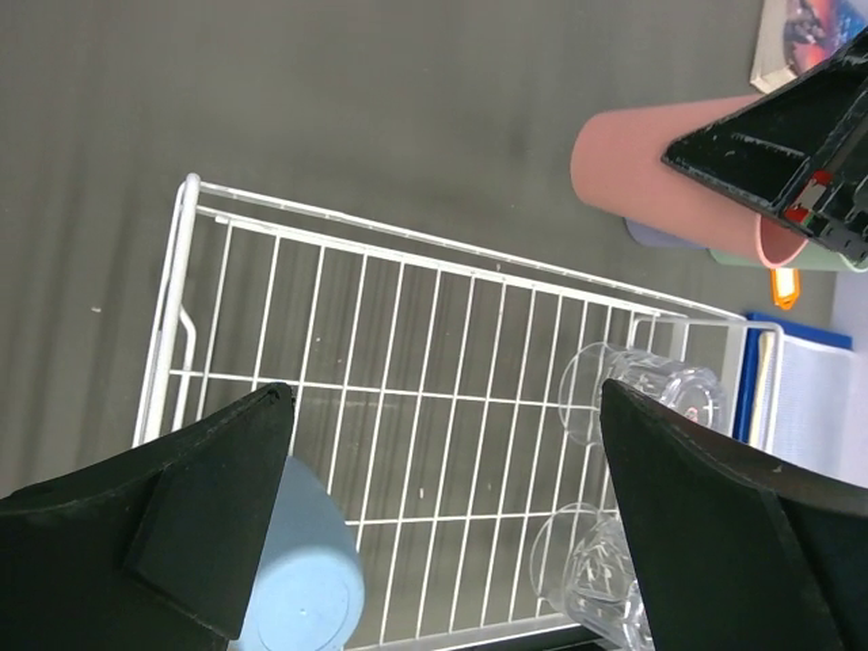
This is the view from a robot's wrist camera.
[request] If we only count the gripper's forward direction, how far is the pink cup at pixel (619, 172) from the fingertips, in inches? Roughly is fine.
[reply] Around 7 inches.
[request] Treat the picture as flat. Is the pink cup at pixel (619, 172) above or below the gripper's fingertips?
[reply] Above.
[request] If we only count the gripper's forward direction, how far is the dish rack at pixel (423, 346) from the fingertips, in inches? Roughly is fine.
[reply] Around 6 inches.
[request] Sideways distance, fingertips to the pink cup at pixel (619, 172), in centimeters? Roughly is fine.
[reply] Right: 10 centimeters.
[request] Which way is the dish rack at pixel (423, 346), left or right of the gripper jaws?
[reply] Left.
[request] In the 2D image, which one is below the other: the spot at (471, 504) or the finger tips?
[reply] The spot at (471, 504).
